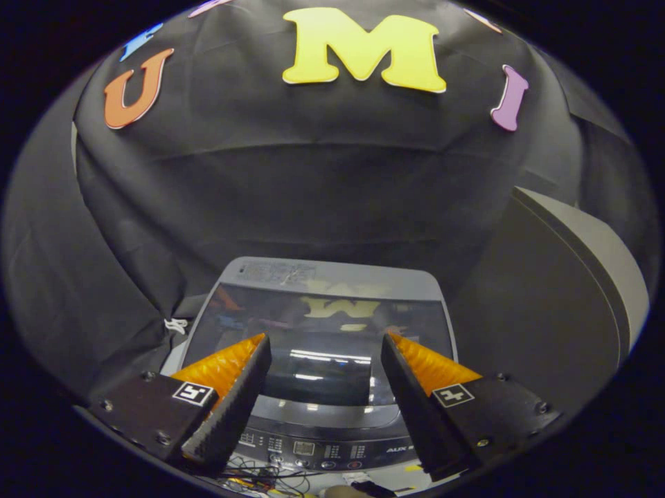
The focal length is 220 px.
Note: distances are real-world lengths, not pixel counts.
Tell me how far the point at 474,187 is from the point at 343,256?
0.46 m

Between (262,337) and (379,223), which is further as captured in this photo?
(379,223)

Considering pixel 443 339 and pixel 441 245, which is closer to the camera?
pixel 443 339

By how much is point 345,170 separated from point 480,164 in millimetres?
369

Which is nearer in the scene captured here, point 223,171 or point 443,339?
point 443,339

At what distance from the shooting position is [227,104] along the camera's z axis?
13.60 inches

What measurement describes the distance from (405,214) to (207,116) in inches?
22.79

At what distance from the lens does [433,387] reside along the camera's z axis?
0.08 meters

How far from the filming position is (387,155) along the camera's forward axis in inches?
17.86

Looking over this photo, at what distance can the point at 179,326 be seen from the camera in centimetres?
81.4

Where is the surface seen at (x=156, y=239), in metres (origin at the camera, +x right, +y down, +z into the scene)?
(-0.631, -0.041, 0.616)

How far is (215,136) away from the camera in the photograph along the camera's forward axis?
1.315ft

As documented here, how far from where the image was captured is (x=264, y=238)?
0.62 metres

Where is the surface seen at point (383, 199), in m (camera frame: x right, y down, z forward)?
(0.127, -0.142, 0.537)

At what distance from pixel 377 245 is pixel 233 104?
57.8 cm

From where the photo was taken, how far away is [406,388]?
0.290 ft

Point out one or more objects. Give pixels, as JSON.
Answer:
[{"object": "small white cord", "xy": [177, 324]}, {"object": "dark glossy glass lid", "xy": [317, 328]}, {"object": "washing machine", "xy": [325, 272]}]

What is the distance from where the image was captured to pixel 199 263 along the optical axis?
0.70 metres
